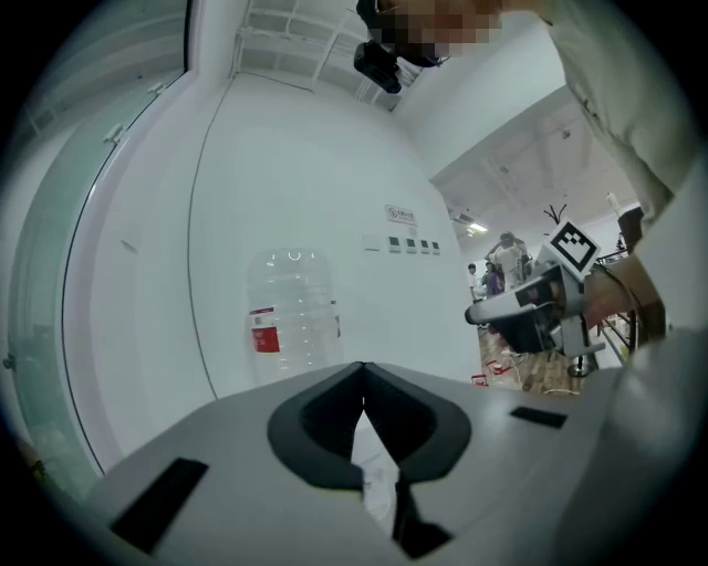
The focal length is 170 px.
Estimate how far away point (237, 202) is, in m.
0.556
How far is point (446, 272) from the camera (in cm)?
113.2
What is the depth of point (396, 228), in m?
0.962
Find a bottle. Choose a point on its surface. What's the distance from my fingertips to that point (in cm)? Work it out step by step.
Where the fingertips would meet: pixel (367, 360), depth ≈ 11.0 cm
Bottle: pixel (290, 316), depth ≈ 36.5 cm
Ahead = object depth − fingertip depth = 36.5 − 11.0 = 25.5 cm
Right of the fingertips ≈ -15.9 cm
Down from the fingertips ≈ 2.3 cm
Total distance = √(ahead² + right² + down²) = √(25.5² + (-15.9)² + 2.3²) = 30.1 cm
